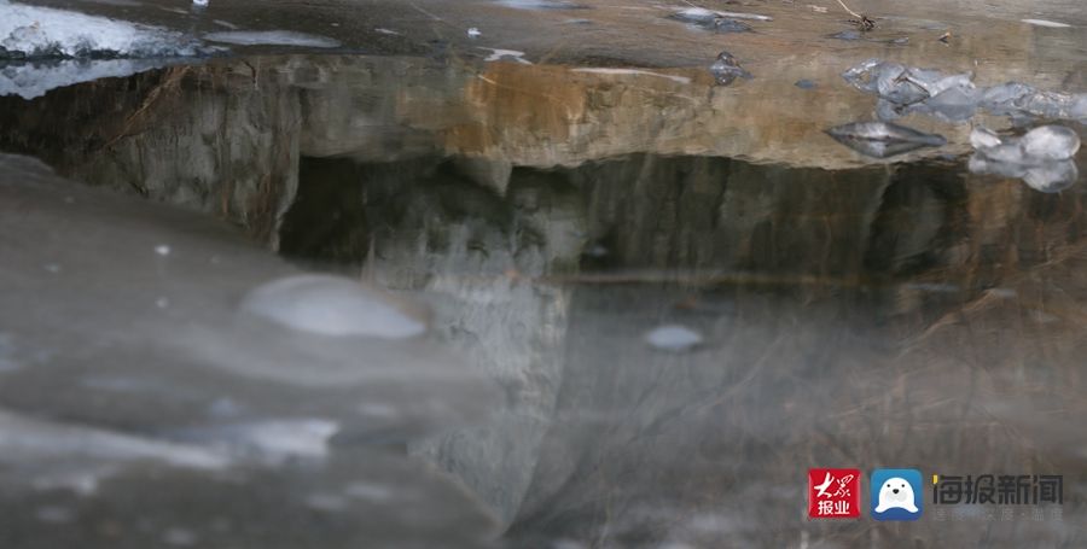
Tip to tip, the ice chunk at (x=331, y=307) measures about 0.18 m.
